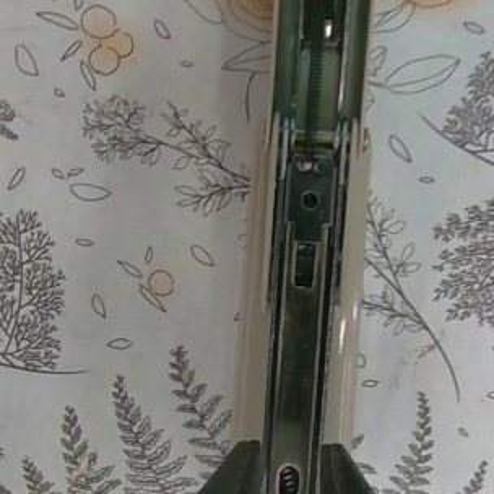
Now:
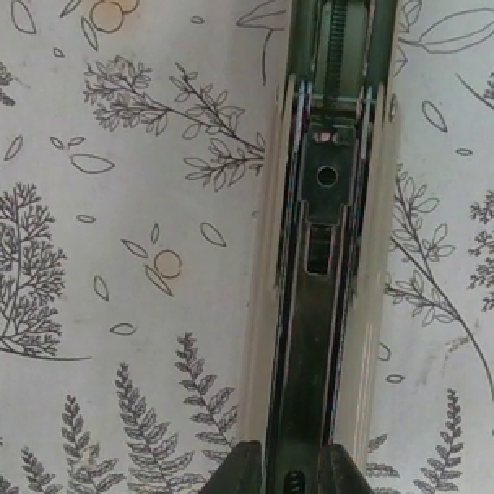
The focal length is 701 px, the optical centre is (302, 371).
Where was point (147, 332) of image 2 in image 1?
[141, 346]
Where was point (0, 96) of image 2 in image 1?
[4, 131]
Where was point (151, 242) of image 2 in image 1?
[145, 263]
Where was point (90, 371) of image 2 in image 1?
[87, 383]
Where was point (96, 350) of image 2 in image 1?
[93, 363]
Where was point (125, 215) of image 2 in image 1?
[121, 238]
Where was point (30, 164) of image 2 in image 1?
[31, 193]
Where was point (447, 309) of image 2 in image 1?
[415, 319]
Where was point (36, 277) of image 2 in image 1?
[37, 296]
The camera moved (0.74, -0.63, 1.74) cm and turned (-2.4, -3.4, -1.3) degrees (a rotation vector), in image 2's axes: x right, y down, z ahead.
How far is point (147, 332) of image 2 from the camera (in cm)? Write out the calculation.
Match in image 1: (141, 346)
Lens distortion: small
With the camera's turn undone = (141, 346) rotated by (2.4, 3.4, 1.3) degrees = (185, 314)
Parallax in x = 185 - 147 = 38 px
Pixels from centre = 185 - 302 = -117 px
Depth = (focal length · move right - pixels from centre · move ahead) / parallax = (701 · 0.74 - (-117) · 1.74) / 38 = (518.74 - (-203.58)) / 38 = 722.32 / 38 = 19.0 cm
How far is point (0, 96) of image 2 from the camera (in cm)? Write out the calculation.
Match in image 1: (4, 131)
Lens distortion: small
With the camera's turn undone = (4, 131) rotated by (2.4, 3.4, 1.3) degrees = (54, 97)
Parallax in x = 54 - 0 = 54 px
Pixels from centre = 54 - 302 = -248 px
Depth = (focal length · move right - pixels from centre · move ahead) / parallax = (701 · 0.74 - (-248) · 1.74) / 54 = (518.74 - (-431.52)) / 54 = 950.26 / 54 = 17.6 cm
